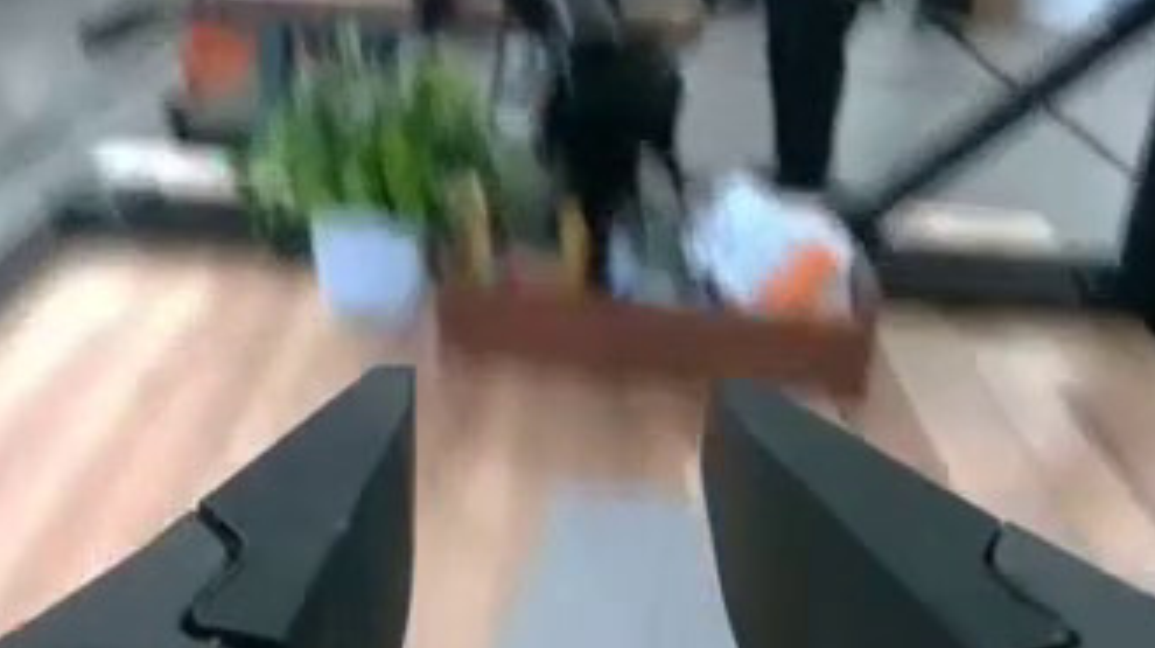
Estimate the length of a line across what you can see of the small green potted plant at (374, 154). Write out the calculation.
Physical size ~ 13.6 cm
Endpoints: (316, 258), (430, 57)
Apparent size = sqrt((430 - 316)**2 + (258 - 57)**2) = 231 px
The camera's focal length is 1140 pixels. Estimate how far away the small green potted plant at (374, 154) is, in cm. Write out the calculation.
Depth = focal length * physical size / apparent size = 1140 * 13.6 / 231 = 67.1 cm
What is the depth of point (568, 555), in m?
0.495
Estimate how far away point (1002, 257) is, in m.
0.780
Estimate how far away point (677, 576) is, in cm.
48.5
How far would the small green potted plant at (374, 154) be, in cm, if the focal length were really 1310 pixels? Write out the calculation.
Depth = focal length * physical size / apparent size = 1310 * 13.6 / 231 = 77.1 cm
